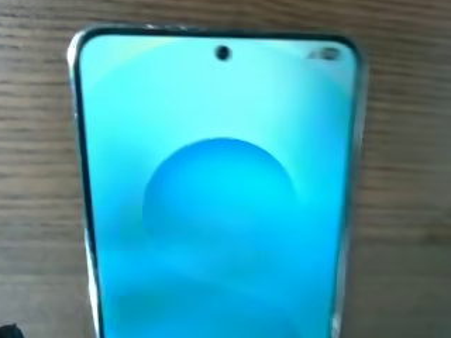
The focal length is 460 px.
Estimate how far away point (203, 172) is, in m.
0.118
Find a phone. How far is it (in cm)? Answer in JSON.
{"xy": [219, 113], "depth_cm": 11.3}
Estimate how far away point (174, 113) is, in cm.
11.2
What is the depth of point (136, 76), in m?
0.108
